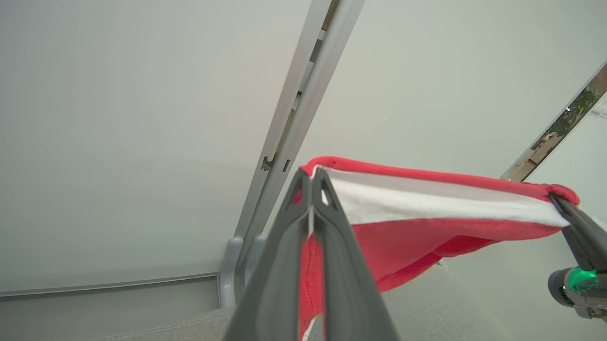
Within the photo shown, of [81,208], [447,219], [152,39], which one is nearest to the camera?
[447,219]

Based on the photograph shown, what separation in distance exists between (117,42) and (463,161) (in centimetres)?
92.9

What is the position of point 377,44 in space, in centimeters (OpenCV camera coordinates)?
(13.5, -21.9, 41.8)

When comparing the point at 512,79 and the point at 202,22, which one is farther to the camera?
the point at 512,79

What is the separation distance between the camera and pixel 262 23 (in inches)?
13.31

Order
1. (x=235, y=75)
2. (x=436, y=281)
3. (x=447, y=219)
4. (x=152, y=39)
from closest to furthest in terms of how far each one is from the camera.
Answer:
(x=447, y=219)
(x=152, y=39)
(x=235, y=75)
(x=436, y=281)

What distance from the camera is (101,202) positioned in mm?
419

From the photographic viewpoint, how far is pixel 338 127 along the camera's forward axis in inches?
19.79

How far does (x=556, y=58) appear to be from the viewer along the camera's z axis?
0.615m

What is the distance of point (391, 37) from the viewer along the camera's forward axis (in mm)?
420

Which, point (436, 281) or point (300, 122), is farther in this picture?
point (436, 281)

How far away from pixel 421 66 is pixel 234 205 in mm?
508

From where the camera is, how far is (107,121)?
1.127 feet

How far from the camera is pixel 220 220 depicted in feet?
1.795

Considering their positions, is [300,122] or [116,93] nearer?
[116,93]

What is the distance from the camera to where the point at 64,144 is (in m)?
0.340

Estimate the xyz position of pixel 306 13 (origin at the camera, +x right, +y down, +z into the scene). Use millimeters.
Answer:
(4, -230, 349)

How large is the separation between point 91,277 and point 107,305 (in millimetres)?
77

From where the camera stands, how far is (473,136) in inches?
27.71

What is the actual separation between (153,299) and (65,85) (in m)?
0.498

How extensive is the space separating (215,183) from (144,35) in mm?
282

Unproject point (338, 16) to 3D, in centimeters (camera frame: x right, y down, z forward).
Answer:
(5.7, -23.6, 36.4)

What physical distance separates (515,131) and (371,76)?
27.42 inches
